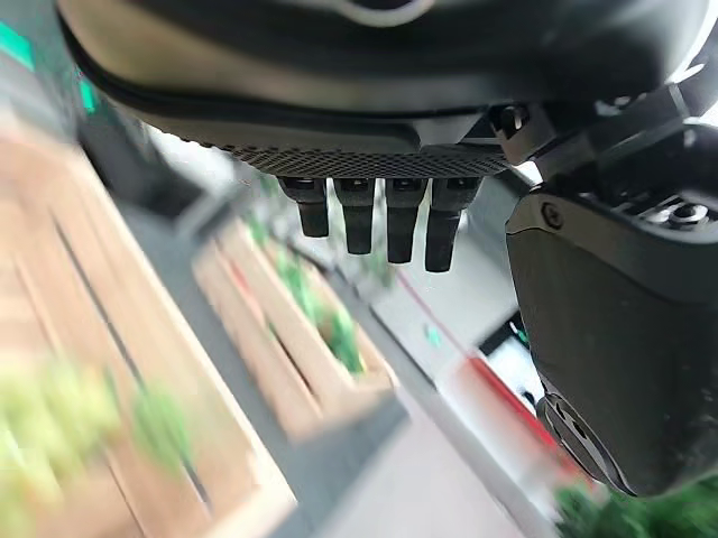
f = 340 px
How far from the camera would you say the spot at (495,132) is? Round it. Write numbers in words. Seven centimetres.
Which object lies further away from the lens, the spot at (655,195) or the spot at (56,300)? The spot at (56,300).
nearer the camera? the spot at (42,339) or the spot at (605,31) The spot at (605,31).
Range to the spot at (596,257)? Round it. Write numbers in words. Six centimetres.
